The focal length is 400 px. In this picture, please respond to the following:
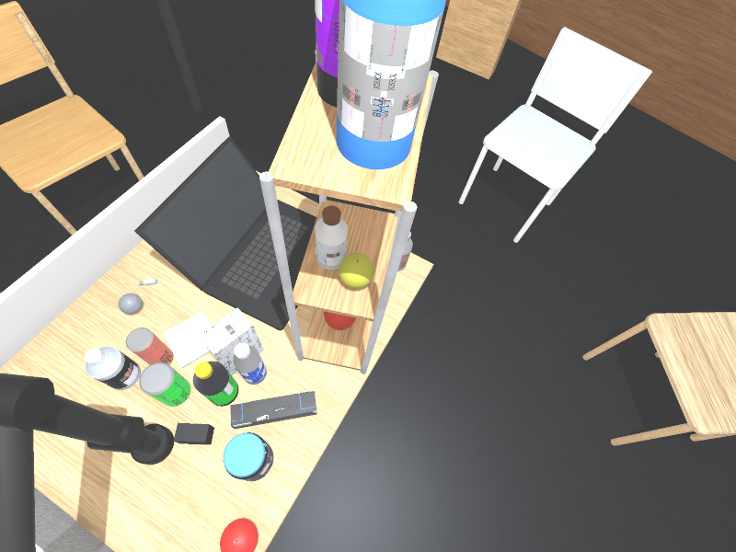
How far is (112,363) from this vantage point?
814 mm

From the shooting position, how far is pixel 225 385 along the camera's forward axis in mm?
812

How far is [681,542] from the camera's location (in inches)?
61.38

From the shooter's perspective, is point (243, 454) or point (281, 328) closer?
point (243, 454)

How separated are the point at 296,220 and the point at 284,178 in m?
0.74

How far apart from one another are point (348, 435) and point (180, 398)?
3.046 ft

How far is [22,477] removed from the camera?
0.45 metres

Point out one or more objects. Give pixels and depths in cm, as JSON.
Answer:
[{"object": "bottle", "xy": [330, 238], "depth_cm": 64.6}, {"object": "box", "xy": [272, 409], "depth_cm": 86.5}, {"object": "jar", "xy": [247, 457], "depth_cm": 73.9}, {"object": "block", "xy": [193, 433], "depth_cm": 82.2}]

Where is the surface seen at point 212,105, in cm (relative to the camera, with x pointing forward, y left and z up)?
(253.6, 99.1, 109.1)

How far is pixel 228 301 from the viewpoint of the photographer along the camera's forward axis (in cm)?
101.0

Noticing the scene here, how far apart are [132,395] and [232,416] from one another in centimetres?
24.5

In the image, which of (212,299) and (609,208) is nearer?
(212,299)

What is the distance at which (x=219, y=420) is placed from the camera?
881 millimetres

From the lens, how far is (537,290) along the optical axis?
2072 millimetres

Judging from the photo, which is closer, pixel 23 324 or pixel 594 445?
pixel 23 324

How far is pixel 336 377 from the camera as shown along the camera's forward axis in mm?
951

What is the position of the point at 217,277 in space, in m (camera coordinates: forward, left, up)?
(1.040, 0.395, -0.004)

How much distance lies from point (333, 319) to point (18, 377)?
58.5 centimetres
